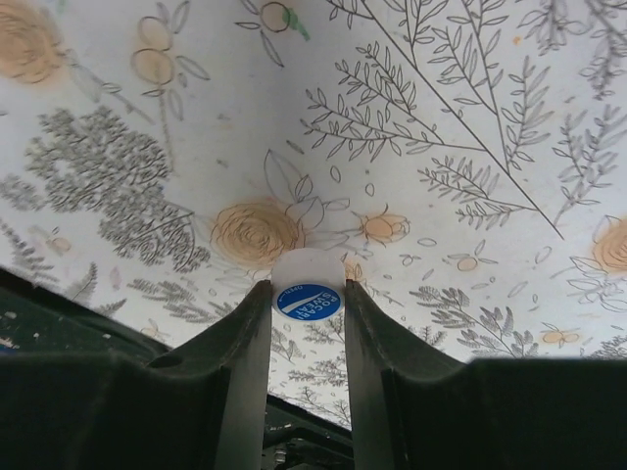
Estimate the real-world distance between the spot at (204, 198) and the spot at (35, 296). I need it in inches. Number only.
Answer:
5.2
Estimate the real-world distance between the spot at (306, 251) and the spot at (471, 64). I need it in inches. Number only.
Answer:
3.4
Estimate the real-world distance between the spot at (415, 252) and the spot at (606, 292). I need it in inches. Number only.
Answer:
4.1
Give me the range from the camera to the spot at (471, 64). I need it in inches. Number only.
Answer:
4.7
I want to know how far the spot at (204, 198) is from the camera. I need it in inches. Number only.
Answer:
6.1
